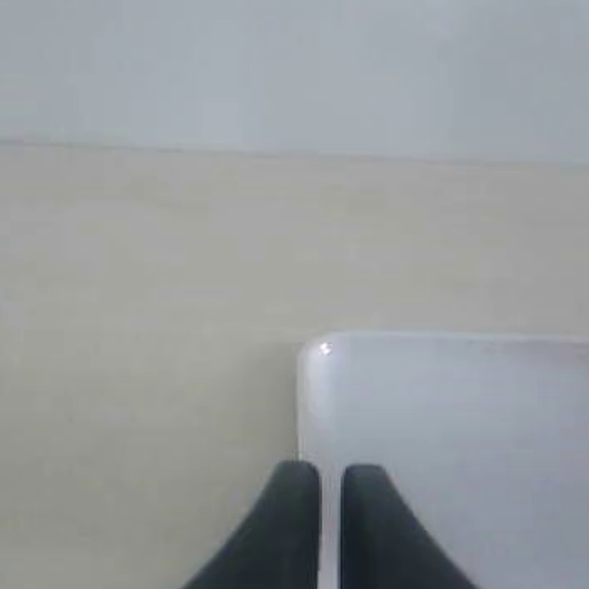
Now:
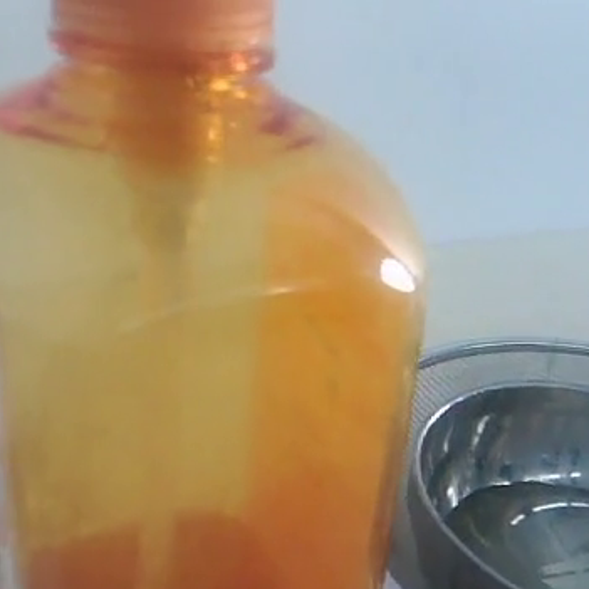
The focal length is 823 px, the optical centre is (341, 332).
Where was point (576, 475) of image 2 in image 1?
out of view
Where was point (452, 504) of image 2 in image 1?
out of view
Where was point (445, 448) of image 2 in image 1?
out of view
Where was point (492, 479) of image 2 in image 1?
out of view
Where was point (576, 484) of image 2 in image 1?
out of view
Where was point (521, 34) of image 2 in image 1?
out of view
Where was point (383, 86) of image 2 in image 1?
out of view
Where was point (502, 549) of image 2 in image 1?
out of view
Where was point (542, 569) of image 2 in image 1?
out of view
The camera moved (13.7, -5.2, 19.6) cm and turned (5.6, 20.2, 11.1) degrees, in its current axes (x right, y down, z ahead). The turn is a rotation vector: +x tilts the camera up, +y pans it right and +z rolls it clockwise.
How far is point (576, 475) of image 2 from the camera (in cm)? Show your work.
Same point in image 1: out of view, so can't triangulate
Estimated depth ~ 31.9 cm
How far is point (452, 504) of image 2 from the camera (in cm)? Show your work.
Same point in image 1: out of view, so can't triangulate
Estimated depth ~ 30.2 cm
